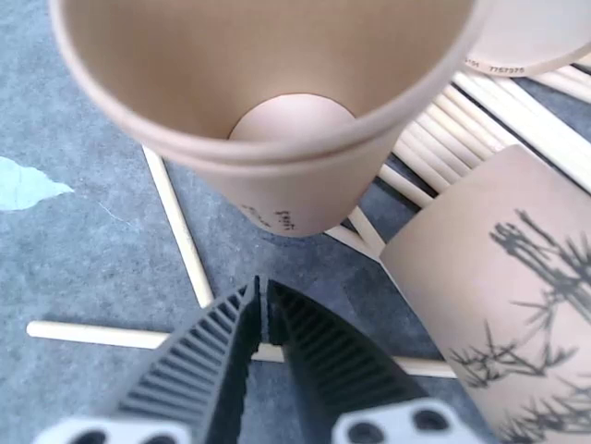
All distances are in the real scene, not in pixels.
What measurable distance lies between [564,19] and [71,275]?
212 mm

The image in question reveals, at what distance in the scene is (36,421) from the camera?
16.4 cm

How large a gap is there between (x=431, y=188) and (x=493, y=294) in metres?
0.074

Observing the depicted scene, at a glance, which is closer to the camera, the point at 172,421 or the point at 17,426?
the point at 172,421

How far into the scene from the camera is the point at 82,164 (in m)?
0.181

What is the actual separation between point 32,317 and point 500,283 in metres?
0.171

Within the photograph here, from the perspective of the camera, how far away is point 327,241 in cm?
16.5

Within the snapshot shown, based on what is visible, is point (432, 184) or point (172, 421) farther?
point (432, 184)

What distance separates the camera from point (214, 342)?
10.0 centimetres

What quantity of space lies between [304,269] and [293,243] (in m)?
0.011

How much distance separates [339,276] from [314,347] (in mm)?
70

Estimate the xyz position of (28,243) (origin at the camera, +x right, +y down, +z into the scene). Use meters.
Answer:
(-0.108, 0.010, 0.175)

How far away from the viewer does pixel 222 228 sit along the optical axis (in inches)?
6.64

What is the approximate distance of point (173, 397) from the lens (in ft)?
0.279

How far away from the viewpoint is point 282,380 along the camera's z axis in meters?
0.156

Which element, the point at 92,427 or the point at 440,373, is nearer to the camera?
the point at 92,427

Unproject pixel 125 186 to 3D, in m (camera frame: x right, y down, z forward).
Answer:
(-0.069, -0.014, 0.180)

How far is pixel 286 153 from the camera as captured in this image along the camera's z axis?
0.066m

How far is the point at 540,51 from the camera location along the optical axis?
14.7 cm

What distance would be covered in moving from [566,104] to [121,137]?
18.4 cm

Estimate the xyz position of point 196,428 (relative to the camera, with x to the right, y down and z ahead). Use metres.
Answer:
(-0.017, 0.039, 0.078)
